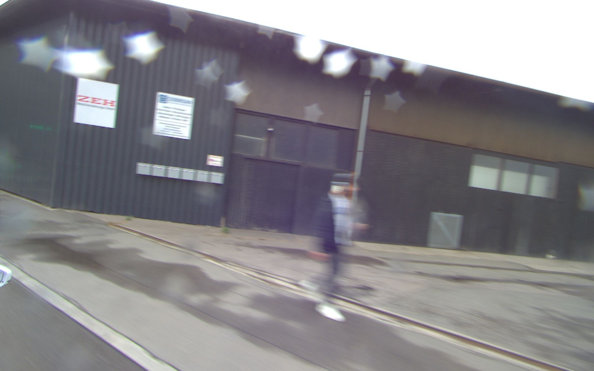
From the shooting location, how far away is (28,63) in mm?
9812

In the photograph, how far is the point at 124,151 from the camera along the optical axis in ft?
29.0

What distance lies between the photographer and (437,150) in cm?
1112

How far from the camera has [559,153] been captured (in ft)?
40.8

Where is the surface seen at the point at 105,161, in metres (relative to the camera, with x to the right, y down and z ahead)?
(-5.56, -0.88, 8.79)

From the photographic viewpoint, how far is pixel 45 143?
8.96m

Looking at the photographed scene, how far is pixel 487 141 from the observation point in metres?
11.7

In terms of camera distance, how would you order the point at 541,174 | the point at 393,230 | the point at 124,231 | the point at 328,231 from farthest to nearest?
1. the point at 541,174
2. the point at 393,230
3. the point at 124,231
4. the point at 328,231

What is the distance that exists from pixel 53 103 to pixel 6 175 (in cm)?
377

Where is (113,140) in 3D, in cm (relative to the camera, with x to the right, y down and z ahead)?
(-532, -147, 877)

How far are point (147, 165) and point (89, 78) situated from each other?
276cm

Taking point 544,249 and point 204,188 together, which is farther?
point 544,249

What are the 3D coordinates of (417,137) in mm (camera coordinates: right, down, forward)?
(4313, -1970, 11024)

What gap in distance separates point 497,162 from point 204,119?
1089 cm

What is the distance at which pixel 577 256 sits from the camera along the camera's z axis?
12.9 m

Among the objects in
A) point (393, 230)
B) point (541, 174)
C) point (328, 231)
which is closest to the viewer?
point (328, 231)

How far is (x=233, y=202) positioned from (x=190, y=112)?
9.69ft

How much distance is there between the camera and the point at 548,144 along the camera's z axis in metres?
12.3

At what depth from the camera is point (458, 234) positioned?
1152 cm

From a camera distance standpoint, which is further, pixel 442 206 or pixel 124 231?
pixel 442 206

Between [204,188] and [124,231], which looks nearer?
[124,231]

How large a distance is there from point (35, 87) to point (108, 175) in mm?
3791

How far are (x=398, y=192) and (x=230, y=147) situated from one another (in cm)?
598
